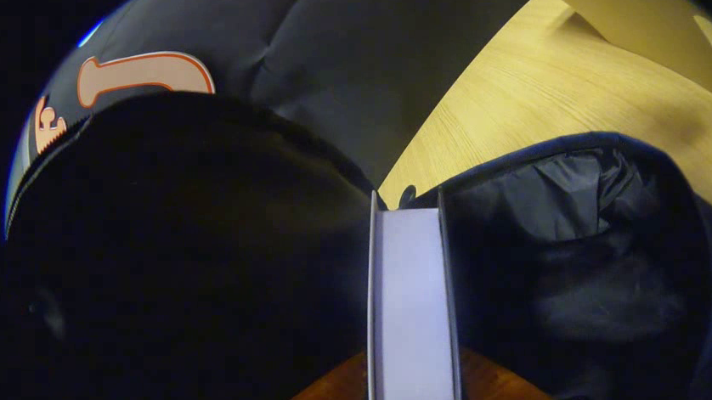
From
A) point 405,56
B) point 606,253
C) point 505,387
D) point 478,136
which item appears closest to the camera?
point 505,387

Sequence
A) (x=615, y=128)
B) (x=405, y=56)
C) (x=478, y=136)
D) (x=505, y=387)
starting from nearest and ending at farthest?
(x=505, y=387) → (x=615, y=128) → (x=478, y=136) → (x=405, y=56)

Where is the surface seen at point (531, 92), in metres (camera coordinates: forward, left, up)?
(0.252, -0.197, 0.155)

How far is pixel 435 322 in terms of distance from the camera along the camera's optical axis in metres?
0.103

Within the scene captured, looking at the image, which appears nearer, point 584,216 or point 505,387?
point 505,387

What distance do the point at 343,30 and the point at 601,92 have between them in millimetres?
351

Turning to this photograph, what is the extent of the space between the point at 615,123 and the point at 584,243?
0.133m

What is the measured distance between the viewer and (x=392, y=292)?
0.386 ft

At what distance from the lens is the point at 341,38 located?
352 millimetres

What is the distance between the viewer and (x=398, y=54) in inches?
15.26

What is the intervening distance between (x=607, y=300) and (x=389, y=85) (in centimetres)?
45.2

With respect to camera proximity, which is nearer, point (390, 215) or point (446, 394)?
point (446, 394)

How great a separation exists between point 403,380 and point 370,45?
0.459m

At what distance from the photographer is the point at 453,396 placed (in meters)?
0.076

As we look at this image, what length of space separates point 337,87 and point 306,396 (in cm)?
45.3

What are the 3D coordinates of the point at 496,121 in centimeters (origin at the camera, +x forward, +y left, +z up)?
(30.5, -17.3, 12.0)

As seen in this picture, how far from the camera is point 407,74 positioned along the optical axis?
1.378ft

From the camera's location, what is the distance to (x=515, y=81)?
284 millimetres

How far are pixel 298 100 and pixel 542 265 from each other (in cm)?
43.0

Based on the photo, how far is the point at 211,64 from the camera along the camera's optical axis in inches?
13.18

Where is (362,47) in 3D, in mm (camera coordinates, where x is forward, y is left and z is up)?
(370, 3, 276)

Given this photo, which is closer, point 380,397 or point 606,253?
point 380,397

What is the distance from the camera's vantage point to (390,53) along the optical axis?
384 mm
